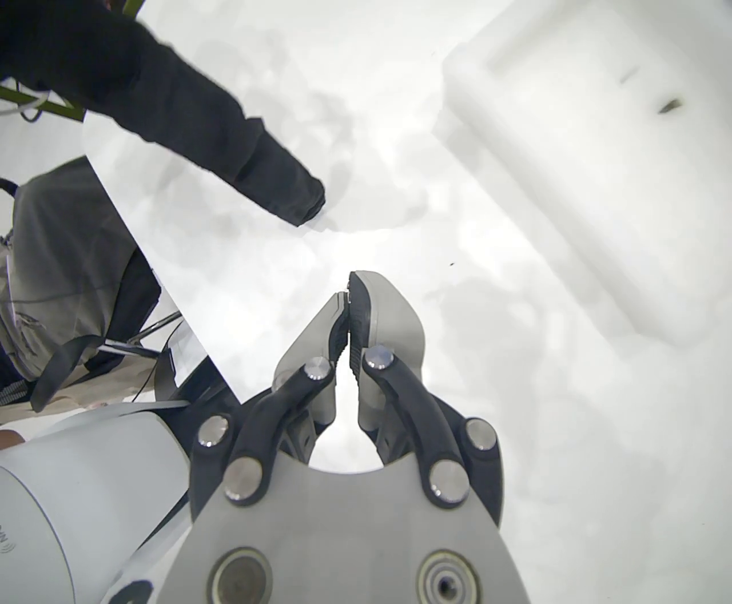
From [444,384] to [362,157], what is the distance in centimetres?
23.2

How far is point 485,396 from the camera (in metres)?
0.25

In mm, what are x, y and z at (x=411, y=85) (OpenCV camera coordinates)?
(49, -185, 235)

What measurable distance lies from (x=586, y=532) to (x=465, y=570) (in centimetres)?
32.0

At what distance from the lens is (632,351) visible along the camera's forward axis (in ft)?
0.67

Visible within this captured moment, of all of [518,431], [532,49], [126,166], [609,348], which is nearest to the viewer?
[532,49]

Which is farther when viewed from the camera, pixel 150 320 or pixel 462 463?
pixel 150 320

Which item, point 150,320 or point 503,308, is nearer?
point 503,308

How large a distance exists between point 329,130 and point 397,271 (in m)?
0.15

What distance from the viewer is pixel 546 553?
24.2 cm

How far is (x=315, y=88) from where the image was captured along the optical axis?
0.863ft

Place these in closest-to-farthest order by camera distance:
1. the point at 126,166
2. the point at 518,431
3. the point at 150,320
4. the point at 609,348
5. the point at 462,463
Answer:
the point at 462,463 → the point at 609,348 → the point at 518,431 → the point at 126,166 → the point at 150,320

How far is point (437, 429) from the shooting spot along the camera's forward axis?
0.219 ft

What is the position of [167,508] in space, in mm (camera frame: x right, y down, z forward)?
(-255, 291, 344)

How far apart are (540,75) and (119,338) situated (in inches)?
36.41

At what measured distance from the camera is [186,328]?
0.75 m

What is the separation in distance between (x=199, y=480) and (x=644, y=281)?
0.27 m

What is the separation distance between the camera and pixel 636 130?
0.17 metres

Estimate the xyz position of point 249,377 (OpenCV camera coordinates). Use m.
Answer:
(-0.135, 0.107, 0.337)

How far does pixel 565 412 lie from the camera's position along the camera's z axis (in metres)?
0.23

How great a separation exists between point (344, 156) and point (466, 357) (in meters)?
0.23

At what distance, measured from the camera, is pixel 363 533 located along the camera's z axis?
0.170 feet

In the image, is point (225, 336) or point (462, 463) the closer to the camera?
point (462, 463)
